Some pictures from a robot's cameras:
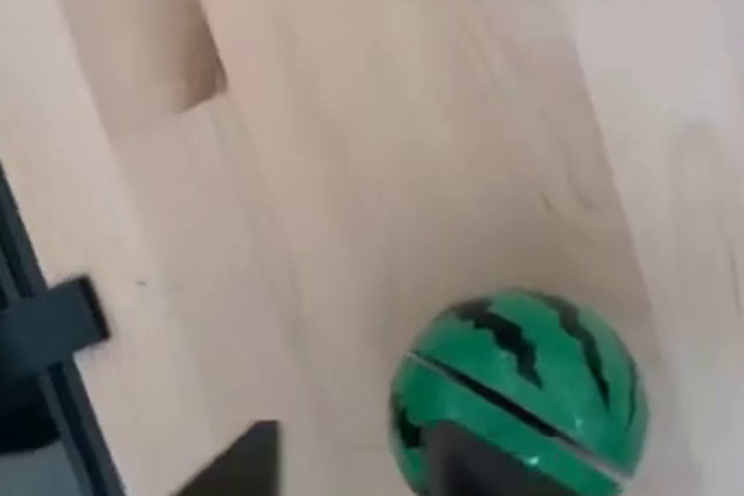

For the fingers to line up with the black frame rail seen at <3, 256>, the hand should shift 0.09 m to the left.
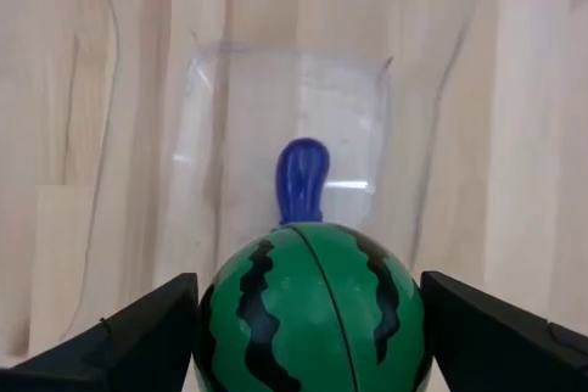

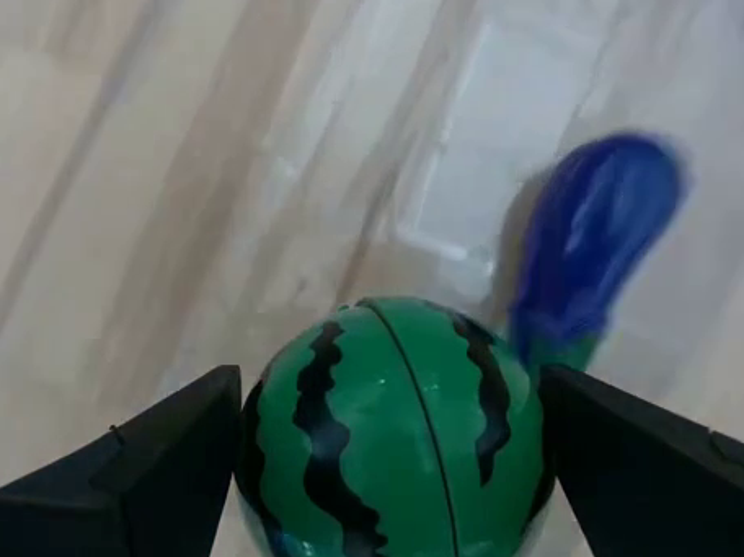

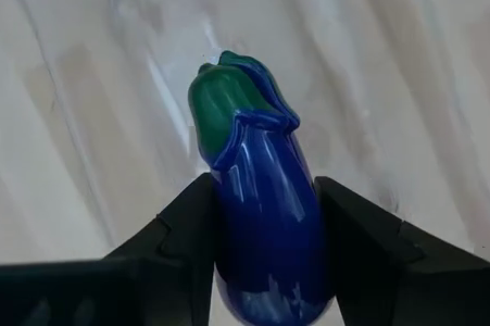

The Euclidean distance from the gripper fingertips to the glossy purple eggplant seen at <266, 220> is 0.02 m.
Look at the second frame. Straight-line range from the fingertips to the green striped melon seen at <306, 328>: 0.03 m.
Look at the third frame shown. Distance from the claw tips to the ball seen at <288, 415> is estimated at 0.03 m.
